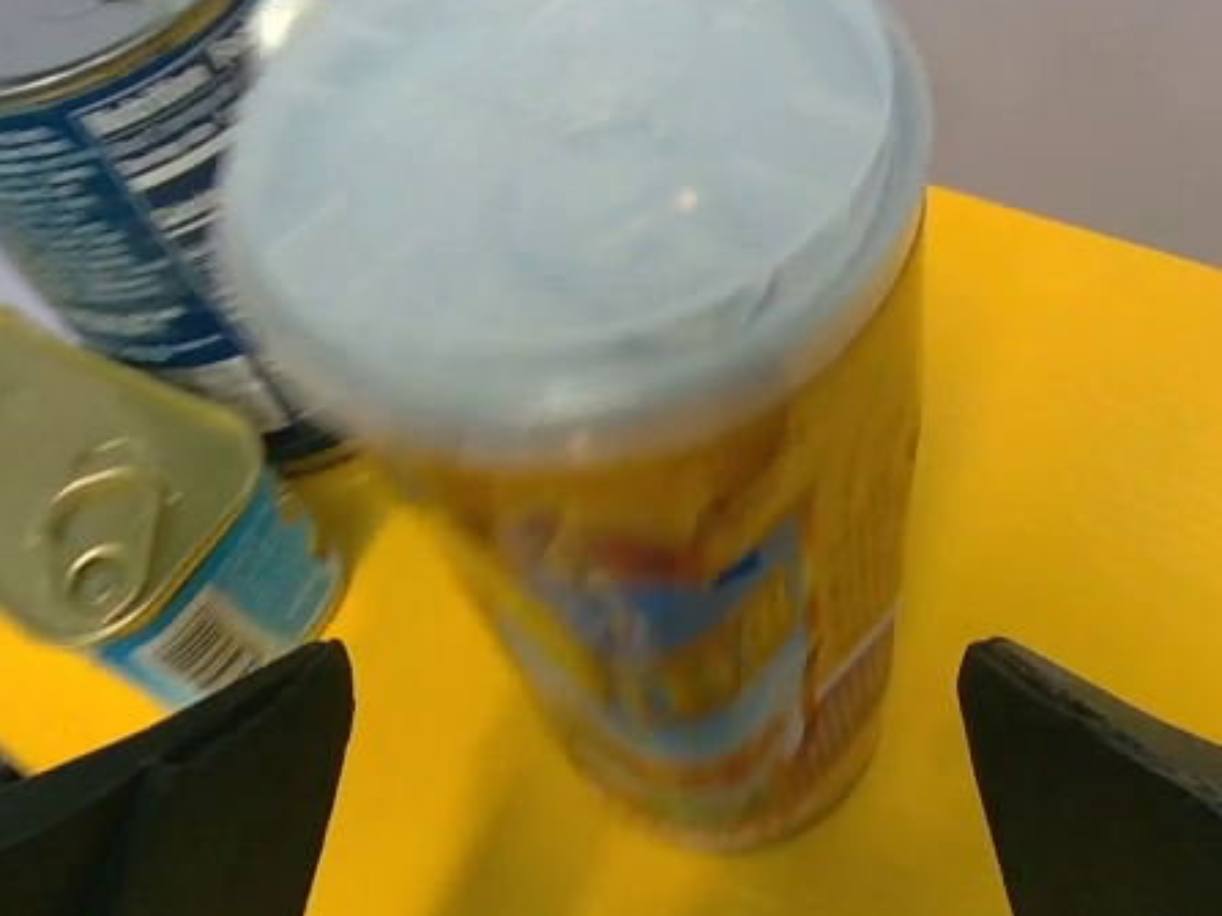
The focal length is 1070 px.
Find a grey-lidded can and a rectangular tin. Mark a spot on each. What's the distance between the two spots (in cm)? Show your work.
Grey-lidded can: pixel (36, 23), depth ≈ 17.5 cm
Rectangular tin: pixel (102, 501), depth ≈ 20.1 cm
Gap in the image plane ≈ 7.9 cm
Depth gap = 20.1 - 17.5 = 2.6 cm
Distance = √(gap in the image plane² + depth gap²) = √(7.9² + 2.6²) = 8.3 cm
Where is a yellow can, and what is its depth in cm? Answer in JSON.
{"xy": [613, 315], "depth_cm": 8.5}
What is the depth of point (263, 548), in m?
0.208
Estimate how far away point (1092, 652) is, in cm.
20.9
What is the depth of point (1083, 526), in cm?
22.3
